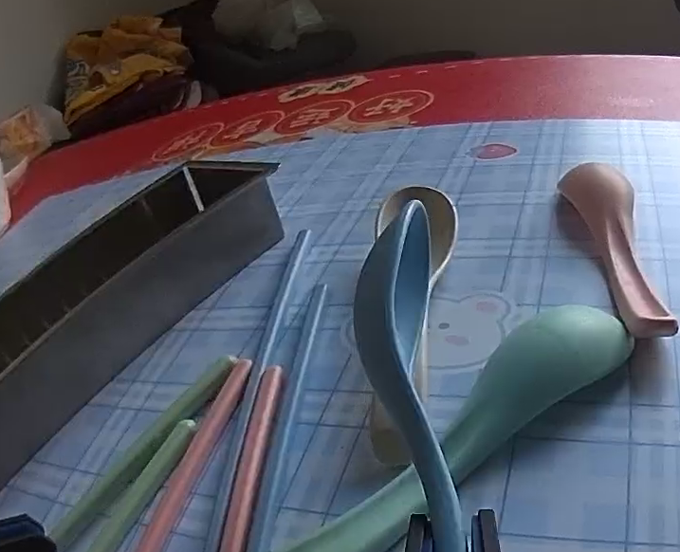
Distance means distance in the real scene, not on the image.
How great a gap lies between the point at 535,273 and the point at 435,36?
1.161 meters

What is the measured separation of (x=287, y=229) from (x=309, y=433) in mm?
161

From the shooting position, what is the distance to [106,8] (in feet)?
3.862

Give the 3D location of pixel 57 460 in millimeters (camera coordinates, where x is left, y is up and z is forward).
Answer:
(125, -71, 223)

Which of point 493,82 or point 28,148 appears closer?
point 493,82

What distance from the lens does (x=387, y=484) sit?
6.53 inches

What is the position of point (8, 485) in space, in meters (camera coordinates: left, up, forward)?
(0.153, -0.082, 0.220)

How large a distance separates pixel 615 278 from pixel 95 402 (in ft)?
0.753

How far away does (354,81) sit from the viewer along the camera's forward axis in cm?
60.5

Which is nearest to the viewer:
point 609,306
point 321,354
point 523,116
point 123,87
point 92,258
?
point 609,306

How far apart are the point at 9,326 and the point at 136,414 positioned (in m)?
0.122

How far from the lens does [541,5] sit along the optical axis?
112.4cm

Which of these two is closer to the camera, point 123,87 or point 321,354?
point 321,354

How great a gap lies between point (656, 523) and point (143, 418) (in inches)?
7.62

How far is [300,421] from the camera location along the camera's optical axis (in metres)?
0.199

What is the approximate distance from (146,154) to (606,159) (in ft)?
1.530

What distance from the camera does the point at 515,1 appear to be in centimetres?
114.1

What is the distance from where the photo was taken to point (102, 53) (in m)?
1.076

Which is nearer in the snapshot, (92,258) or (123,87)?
(92,258)

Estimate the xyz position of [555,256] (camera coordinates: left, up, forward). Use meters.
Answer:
(-0.091, 0.010, 0.241)

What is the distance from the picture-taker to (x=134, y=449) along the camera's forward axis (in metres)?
0.211

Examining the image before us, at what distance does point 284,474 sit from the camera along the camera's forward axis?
17.9cm

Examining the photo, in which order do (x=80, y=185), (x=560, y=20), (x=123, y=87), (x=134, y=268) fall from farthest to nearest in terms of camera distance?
(x=560, y=20)
(x=123, y=87)
(x=80, y=185)
(x=134, y=268)
